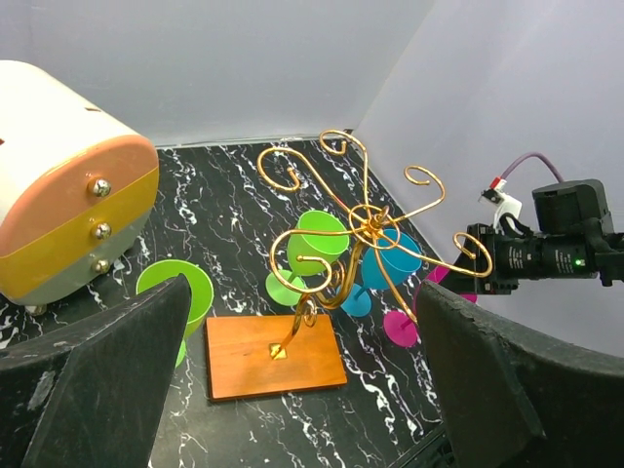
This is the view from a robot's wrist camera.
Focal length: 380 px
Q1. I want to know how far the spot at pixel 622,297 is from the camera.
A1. Depth: 68.4 centimetres.

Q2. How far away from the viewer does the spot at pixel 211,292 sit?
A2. Depth: 44.0 centimetres.

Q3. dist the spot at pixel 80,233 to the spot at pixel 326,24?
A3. 64.3 centimetres or so.

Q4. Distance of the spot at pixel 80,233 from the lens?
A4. Around 44.1 centimetres.

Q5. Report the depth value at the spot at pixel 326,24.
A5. Somewhere near 79.6 centimetres.

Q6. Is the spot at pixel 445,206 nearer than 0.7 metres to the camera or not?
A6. no

